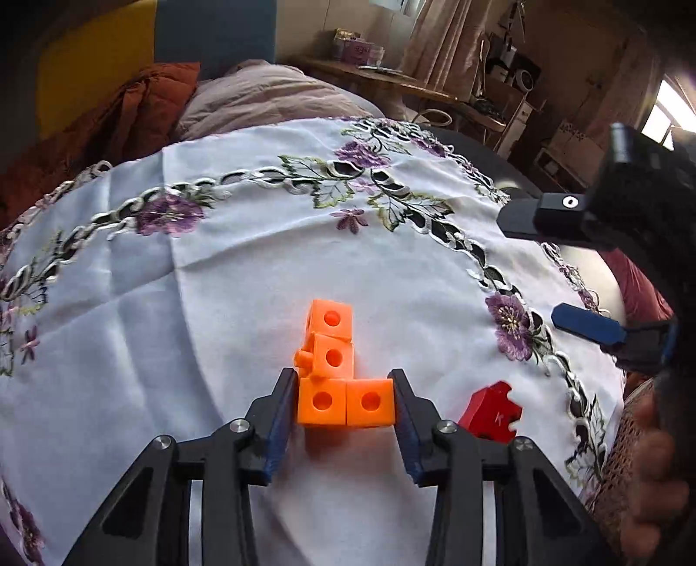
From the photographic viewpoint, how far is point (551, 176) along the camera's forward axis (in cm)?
165.3

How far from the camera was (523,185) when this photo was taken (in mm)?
407

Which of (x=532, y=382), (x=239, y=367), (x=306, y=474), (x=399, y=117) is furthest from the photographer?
(x=399, y=117)

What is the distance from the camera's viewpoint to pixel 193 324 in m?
0.13

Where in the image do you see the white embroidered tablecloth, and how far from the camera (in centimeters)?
(217, 327), 13.4 centimeters

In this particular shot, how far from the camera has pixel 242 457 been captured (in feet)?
0.22

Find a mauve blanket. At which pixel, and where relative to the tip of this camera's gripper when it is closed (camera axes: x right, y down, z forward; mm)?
(260, 100), offset (-142, -389, 222)

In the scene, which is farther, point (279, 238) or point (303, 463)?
point (279, 238)

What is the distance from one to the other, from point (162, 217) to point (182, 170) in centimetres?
7.3

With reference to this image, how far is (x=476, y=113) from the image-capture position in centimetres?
110.5

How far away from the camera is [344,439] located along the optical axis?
11.7 cm

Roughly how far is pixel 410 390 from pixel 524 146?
8.814 ft

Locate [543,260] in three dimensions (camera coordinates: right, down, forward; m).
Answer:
(0.241, -0.053, 0.252)

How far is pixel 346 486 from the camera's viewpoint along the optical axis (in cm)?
10.3

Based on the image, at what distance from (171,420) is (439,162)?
15.70 inches

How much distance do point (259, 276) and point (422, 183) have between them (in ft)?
0.69

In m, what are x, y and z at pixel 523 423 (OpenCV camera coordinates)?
(0.118, 0.078, 0.134)

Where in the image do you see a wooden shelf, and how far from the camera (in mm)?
[391,82], 610 mm

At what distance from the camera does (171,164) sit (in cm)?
20.4

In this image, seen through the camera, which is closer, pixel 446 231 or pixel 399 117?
pixel 446 231
